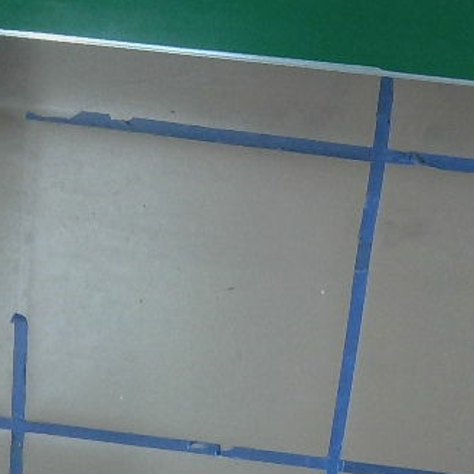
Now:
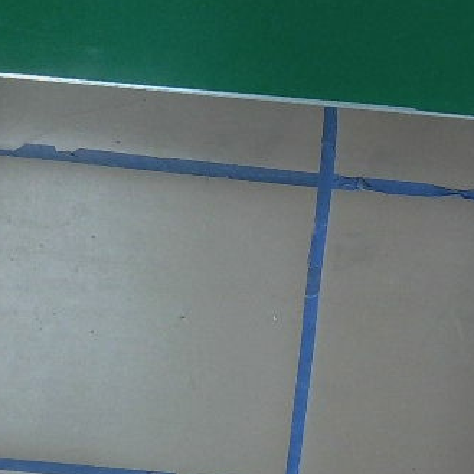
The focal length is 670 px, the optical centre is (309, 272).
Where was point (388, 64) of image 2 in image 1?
[452, 32]
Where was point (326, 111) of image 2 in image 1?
[382, 83]
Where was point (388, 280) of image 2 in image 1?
[439, 257]
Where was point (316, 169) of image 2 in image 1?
[370, 142]
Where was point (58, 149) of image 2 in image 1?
[113, 117]
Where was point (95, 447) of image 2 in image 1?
[141, 416]
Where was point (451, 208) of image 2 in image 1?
out of view
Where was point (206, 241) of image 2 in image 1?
[257, 213]
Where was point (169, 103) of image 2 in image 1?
[224, 72]
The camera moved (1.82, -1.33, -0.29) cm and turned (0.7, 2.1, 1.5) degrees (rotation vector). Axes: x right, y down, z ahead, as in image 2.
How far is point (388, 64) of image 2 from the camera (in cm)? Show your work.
Same point in image 1: (452, 32)
Lens distortion: small
Without the rotation = (452, 32) rotated by (-0.7, -2.1, -1.5) degrees = (420, 40)
Disparity in x = 420 - 388 = 32 px
Pixels from centre = 420 - 309 = 111 px
Depth = (focal length * move right - pixels from centre * move ahead) / disparity = (670 * 1.82 - 111 * (-0.29)) / 32 = (1219.4 - (-32.19)) / 32 = 1251.59 / 32 = 39.1 cm
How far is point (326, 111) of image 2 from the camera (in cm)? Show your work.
Same point in image 1: (382, 83)
Lens distortion: small
Without the rotation = (382, 83) rotated by (-0.7, -2.1, -1.5) degrees = (352, 91)
Disparity in x = 352 - 326 = 26 px
Pixels from centre = 352 - 309 = 43 px
Depth = (focal length * move right - pixels from centre * move ahead) / disparity = (670 * 1.82 - 43 * (-0.29)) / 26 = (1219.4 - (-12.47)) / 26 = 1231.87 / 26 = 47.4 cm
